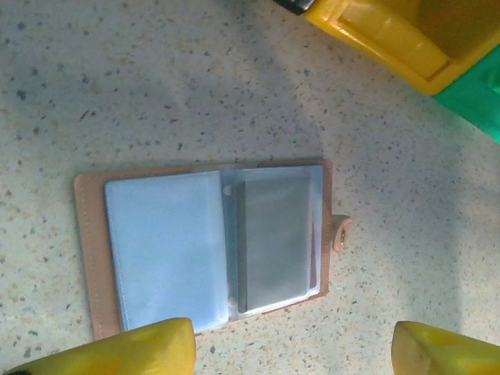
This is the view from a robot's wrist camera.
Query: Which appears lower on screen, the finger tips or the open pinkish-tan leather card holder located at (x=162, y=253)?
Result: The finger tips
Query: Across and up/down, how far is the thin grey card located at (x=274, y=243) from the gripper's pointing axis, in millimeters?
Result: Left 12 millimetres; down 52 millimetres
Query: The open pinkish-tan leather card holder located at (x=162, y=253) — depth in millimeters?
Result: 195 millimetres
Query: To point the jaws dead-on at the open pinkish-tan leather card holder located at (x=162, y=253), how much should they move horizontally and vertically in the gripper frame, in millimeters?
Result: Left 73 millimetres; down 37 millimetres
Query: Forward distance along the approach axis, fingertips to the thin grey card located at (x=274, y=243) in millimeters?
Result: 129 millimetres
